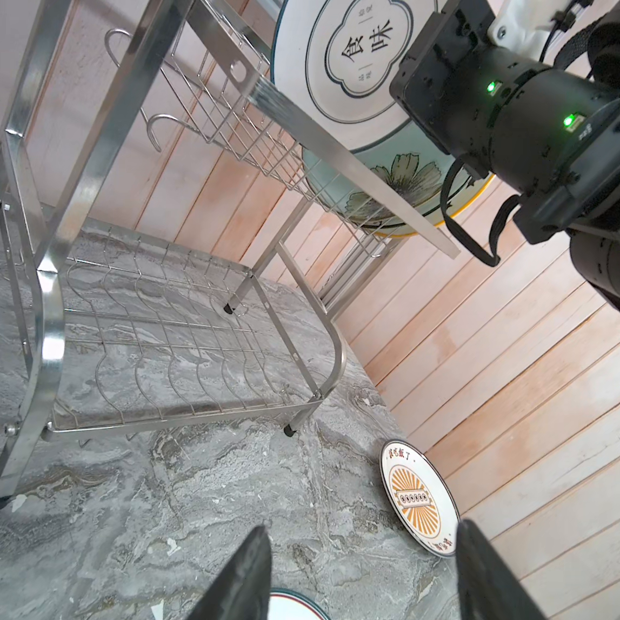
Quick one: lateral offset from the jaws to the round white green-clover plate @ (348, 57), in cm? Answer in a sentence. Relative to the jaws, the side-to-side position of the round white green-clover plate @ (348, 57) is 1.4 cm left.
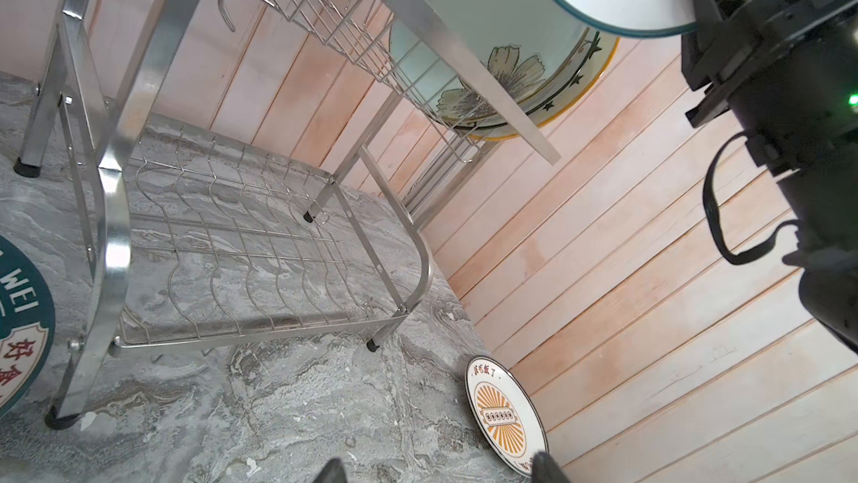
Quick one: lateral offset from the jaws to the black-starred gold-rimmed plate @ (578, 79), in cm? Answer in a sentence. Relative to the jaws, the side-to-side position of the black-starred gold-rimmed plate @ (578, 79) is 12.4 cm right.
